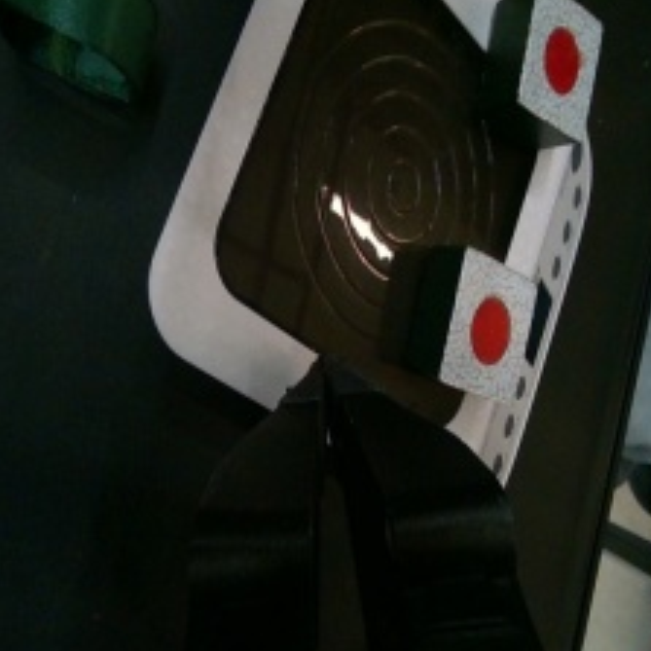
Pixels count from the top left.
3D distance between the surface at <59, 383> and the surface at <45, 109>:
68 millimetres.
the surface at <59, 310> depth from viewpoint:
149 millimetres.
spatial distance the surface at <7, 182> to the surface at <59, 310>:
34 millimetres.
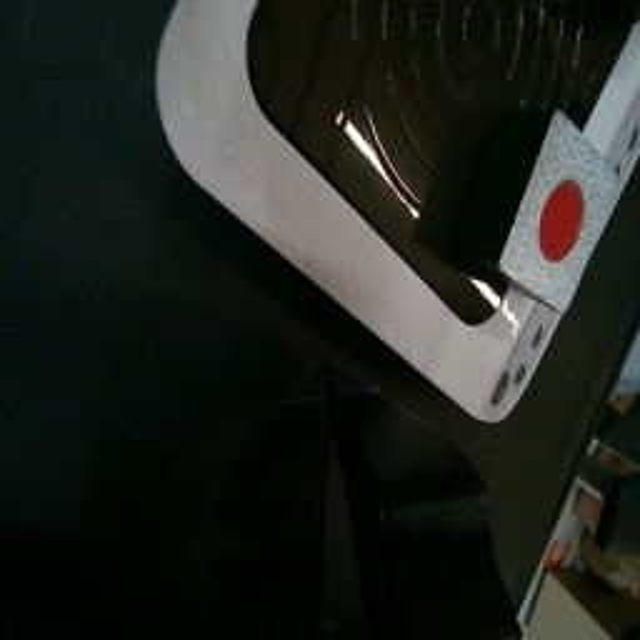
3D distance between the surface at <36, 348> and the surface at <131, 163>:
51 millimetres.
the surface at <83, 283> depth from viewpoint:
118 millimetres.
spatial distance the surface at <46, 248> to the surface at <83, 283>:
12 millimetres.
